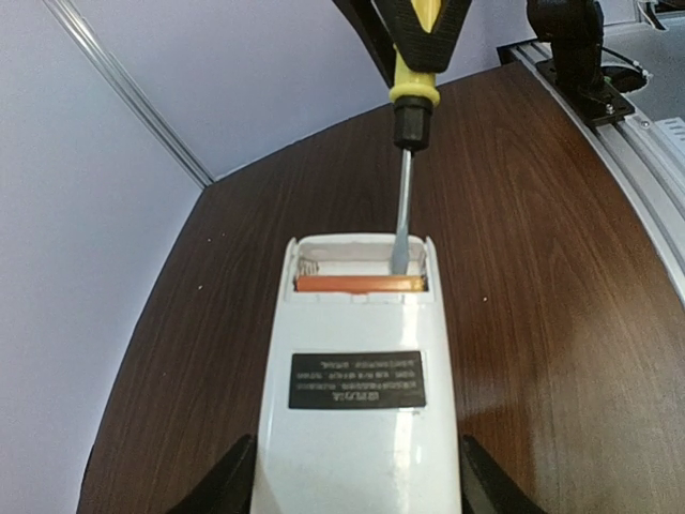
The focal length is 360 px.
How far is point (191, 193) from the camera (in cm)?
76.7
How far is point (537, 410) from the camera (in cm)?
20.4
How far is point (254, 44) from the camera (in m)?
0.572
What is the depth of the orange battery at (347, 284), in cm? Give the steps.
Real size ~ 4.4 cm
Endpoints: (295, 284), (426, 284)
Size in the image = 426 - 295 = 131 px
Distance = focal length * real size / size in the image = 360 * 4.4 / 131 = 12.1 cm
